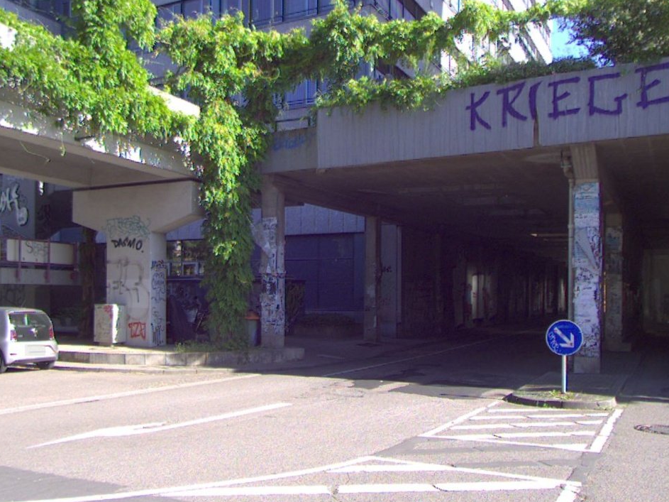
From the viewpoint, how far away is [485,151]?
16.3 metres

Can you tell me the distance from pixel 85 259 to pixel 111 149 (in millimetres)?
6699

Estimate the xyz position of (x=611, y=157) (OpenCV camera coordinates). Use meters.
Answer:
(6.61, -2.12, 17.46)

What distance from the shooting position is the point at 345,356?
21.7 metres

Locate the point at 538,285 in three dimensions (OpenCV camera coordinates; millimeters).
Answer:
(17024, 2894, 60126)

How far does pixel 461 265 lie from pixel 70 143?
88.9 feet

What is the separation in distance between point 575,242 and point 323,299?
15.5 m

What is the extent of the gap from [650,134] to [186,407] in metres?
10.9

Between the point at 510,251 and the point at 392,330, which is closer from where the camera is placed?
the point at 392,330

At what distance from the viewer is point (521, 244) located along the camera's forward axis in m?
50.2

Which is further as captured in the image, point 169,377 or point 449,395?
point 169,377

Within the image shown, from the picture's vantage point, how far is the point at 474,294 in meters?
40.8

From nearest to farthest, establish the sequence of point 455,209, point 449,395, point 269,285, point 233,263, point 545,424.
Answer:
1. point 545,424
2. point 449,395
3. point 233,263
4. point 269,285
5. point 455,209

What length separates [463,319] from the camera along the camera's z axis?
38.9 metres

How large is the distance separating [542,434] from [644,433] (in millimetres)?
1271

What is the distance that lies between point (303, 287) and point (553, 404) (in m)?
19.4

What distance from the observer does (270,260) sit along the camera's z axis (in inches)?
773

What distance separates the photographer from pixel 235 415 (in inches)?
386

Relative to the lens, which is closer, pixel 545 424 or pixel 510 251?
pixel 545 424

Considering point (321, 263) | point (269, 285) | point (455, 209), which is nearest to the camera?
point (269, 285)

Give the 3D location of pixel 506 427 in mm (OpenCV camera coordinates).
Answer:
(2276, 2251, 9355)

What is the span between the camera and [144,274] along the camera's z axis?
18775 mm

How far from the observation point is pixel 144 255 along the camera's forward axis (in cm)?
1877
